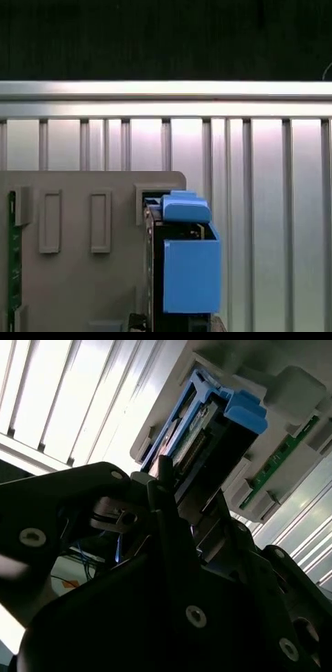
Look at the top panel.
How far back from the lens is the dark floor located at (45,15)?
115.2 centimeters
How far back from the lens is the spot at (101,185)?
33.6 centimeters
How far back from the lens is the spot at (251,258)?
35.4 centimeters
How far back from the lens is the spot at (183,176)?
34.7 centimeters
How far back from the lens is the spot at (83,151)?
34.7 centimeters
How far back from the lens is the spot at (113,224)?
33.6 centimeters
